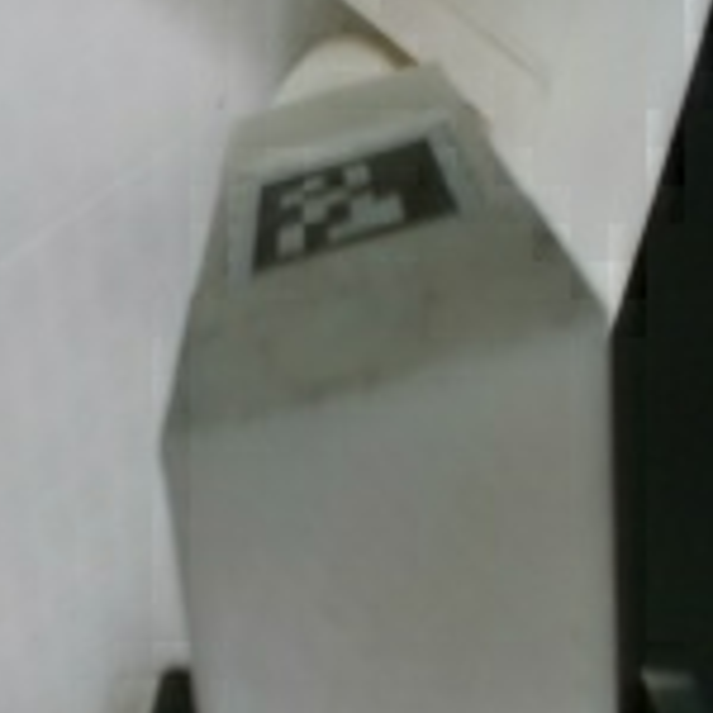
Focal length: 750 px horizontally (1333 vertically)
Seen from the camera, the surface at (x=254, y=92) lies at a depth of 15.0cm.
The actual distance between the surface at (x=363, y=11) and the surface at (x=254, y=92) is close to 3.6cm.
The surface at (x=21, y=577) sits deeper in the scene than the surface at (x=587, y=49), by 4.9cm.
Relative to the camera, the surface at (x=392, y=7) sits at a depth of 12.2cm.
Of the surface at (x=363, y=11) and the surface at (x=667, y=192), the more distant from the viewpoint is the surface at (x=667, y=192).
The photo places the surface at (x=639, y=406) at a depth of 16.0cm.
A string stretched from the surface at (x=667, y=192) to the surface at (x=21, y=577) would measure 14.7cm.
